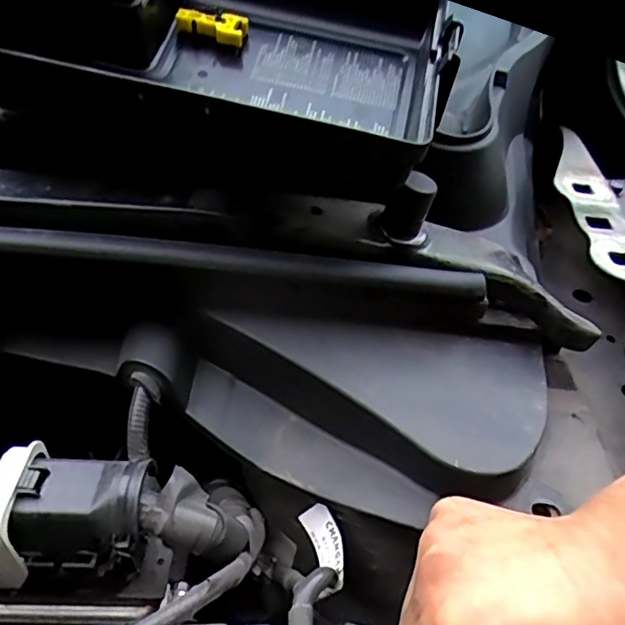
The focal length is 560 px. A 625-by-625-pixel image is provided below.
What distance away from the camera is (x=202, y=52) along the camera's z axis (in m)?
0.335

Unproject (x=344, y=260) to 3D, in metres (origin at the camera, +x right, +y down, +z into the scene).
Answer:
(0.017, -0.027, 0.296)

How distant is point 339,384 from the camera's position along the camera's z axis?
0.280 m

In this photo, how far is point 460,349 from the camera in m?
0.311

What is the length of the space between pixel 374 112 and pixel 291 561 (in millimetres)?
258

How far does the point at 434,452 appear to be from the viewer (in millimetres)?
264

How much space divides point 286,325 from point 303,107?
12.2cm

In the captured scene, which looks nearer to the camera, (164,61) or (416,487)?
(416,487)

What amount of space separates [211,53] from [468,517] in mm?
292

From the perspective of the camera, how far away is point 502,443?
0.905 ft

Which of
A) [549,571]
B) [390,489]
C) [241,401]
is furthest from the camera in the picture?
[241,401]

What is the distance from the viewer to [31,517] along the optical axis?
0.233 m

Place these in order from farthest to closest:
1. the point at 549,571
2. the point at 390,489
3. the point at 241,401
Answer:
the point at 241,401
the point at 390,489
the point at 549,571

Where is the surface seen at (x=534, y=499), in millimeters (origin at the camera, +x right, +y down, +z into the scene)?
(115, 97, 289)

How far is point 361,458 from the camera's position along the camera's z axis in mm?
291

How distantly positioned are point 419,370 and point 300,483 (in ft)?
0.280

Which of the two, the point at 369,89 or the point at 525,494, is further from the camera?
the point at 369,89

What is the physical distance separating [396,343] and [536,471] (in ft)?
0.336

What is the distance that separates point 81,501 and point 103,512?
0.012m

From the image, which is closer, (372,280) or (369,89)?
(372,280)

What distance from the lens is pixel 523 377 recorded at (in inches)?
12.23

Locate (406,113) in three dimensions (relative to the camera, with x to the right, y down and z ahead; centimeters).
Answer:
(5.2, -10.9, 30.6)

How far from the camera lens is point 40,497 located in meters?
0.236
